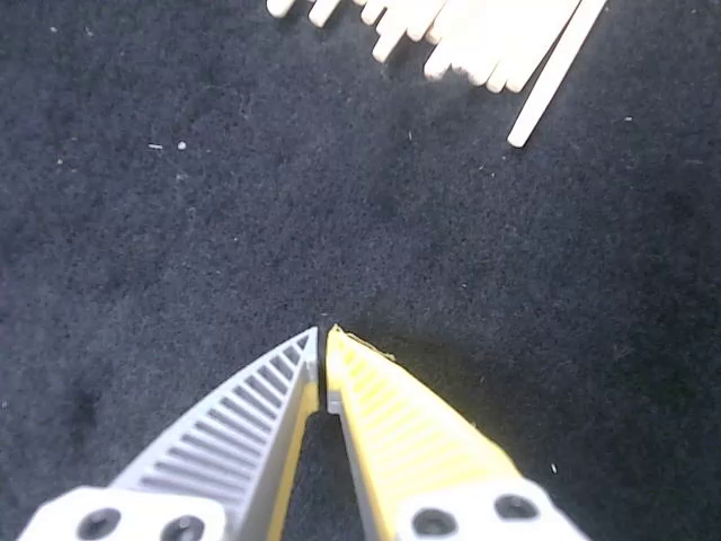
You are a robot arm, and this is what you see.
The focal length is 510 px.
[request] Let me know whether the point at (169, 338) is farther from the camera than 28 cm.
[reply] No.
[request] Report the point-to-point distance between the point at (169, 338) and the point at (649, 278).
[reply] Roughly 12.9 cm.
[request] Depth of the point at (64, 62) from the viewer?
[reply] Roughly 14.5 cm.
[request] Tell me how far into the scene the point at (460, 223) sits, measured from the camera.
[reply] Roughly 13.9 cm.
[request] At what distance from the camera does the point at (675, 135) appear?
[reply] Roughly 13.9 cm.
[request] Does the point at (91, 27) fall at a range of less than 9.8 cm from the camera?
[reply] No.
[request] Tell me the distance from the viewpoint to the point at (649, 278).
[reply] Roughly 13.7 cm.
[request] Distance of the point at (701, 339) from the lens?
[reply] Roughly 13.5 cm.
